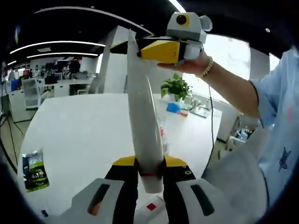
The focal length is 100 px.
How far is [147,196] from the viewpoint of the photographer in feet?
0.56

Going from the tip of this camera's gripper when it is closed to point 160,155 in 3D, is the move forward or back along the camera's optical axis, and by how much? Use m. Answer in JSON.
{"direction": "back", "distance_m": 0.031}

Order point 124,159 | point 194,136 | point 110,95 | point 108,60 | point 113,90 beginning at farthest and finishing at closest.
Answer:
point 113,90, point 108,60, point 110,95, point 194,136, point 124,159

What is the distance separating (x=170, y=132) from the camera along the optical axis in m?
0.51

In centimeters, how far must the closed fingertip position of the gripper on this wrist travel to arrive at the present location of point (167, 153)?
11.6

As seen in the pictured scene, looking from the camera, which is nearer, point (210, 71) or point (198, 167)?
point (210, 71)

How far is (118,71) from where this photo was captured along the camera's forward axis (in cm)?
276.8

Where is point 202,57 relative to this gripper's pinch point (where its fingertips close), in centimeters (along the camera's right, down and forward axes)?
(11.3, -16.9, 4.4)

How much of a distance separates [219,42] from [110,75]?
3173 mm

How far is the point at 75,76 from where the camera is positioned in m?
2.52

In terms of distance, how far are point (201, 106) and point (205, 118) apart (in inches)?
23.78

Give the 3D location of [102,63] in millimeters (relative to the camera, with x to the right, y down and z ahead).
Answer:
(-1539, -1531, 2591)

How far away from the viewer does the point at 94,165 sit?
0.725ft

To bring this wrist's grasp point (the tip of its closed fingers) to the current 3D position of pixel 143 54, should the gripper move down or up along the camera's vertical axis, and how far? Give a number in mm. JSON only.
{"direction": "up", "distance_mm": 107}

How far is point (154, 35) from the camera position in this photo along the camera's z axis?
279.8 centimetres

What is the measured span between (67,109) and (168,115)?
0.77 metres

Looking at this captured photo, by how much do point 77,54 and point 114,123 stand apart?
17.316ft

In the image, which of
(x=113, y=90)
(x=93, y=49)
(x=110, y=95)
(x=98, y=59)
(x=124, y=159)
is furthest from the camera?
(x=98, y=59)

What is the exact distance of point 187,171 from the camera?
72mm

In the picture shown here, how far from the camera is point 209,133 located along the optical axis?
0.57 meters

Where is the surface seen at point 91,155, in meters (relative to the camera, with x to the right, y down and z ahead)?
(-0.189, 0.137, 0.250)

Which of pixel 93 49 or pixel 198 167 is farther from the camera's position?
pixel 93 49

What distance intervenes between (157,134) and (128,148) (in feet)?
0.92

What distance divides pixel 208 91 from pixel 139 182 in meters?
2.43

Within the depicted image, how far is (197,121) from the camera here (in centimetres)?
75.5

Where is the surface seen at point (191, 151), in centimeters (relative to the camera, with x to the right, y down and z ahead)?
(17.2, 16.7, 37.4)

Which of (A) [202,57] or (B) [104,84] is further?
(B) [104,84]
